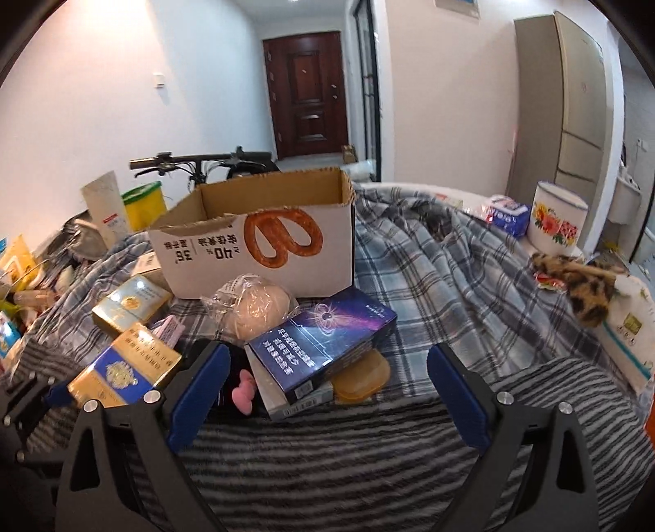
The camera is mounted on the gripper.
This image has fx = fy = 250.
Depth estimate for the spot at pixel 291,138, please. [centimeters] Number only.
366.1
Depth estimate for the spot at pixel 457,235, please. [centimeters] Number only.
27.9
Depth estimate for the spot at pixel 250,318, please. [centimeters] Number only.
18.2
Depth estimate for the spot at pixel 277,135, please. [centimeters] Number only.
361.0
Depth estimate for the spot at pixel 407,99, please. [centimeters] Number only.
114.8
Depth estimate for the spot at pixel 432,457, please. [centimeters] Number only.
10.1
